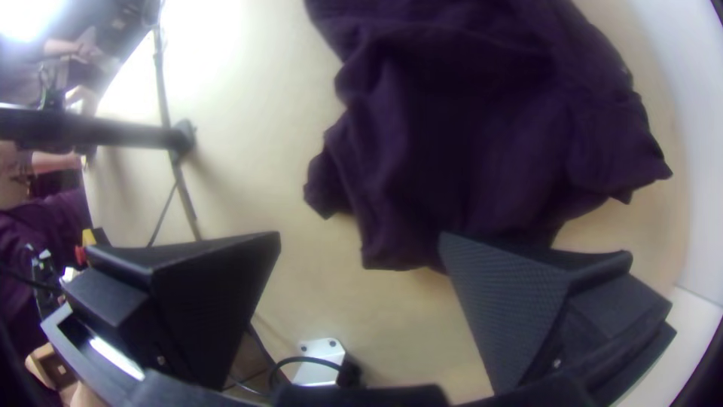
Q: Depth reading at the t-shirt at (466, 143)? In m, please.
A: ~0.207m
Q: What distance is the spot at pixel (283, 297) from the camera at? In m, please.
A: ~0.255m
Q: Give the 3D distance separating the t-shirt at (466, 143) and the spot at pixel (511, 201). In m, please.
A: ~0.063m
